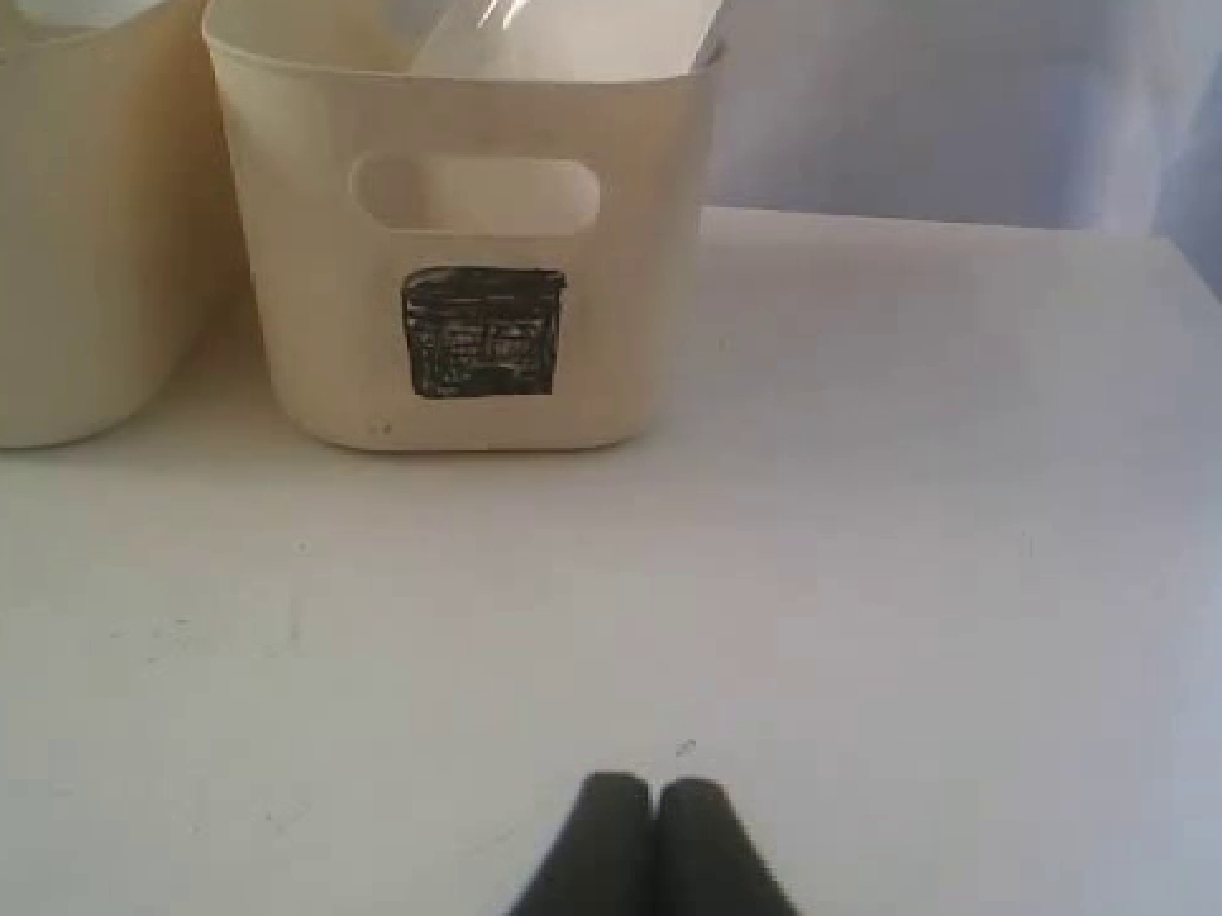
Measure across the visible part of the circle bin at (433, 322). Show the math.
Physical span: about 16.0 cm
Edge pixels: (241, 210), (699, 210)
Apparent span = 699 - 241 = 458 px
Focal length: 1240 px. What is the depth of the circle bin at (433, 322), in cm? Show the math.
Depth = focal length * physical span / apparent span = 1240 * 16.0 / 458 = 43.3 cm
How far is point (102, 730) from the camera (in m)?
0.359
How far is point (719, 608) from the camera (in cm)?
41.8
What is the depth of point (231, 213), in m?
0.547
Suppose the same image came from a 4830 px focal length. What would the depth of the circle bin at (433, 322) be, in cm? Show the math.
Depth = focal length * physical span / apparent span = 4830 * 16.0 / 458 = 168.7 cm
